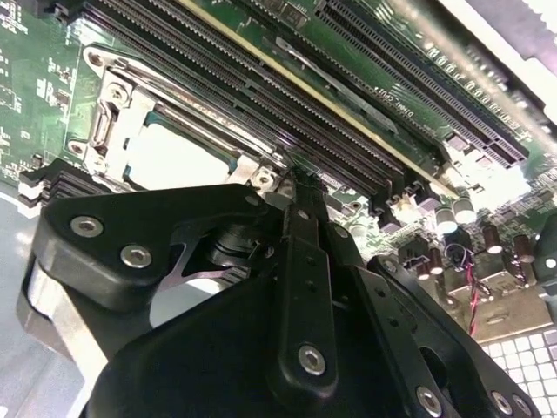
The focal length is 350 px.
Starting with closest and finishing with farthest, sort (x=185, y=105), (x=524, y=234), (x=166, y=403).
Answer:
(x=166, y=403)
(x=185, y=105)
(x=524, y=234)

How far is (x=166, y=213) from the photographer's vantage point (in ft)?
0.282

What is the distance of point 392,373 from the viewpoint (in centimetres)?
6.7

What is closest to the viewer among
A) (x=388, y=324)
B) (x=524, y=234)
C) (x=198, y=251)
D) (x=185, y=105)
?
(x=388, y=324)

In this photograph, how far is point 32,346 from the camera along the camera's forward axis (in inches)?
6.79

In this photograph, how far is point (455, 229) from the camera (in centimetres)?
15.2

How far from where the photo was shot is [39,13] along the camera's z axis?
0.342 feet

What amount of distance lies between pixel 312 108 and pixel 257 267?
0.206ft

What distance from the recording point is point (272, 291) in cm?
8.4

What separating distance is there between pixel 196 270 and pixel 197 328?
0.037m

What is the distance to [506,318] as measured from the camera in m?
0.161

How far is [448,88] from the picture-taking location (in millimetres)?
108

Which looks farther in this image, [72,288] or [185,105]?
[185,105]

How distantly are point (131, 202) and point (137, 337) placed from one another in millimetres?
34

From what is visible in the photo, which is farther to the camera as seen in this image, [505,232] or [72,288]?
[505,232]

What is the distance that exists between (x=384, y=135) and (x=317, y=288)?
6.9cm

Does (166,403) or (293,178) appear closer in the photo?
(166,403)

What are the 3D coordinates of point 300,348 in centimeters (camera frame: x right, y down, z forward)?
(0.4, 2.6, 6.3)

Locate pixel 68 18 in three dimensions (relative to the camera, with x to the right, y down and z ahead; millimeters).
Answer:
(-67, -61, 110)

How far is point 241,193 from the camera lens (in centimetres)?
11.0

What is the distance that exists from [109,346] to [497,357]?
0.169 m

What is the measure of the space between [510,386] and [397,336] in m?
0.033

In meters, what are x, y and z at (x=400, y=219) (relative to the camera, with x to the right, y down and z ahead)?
(0.051, 0.005, 0.143)
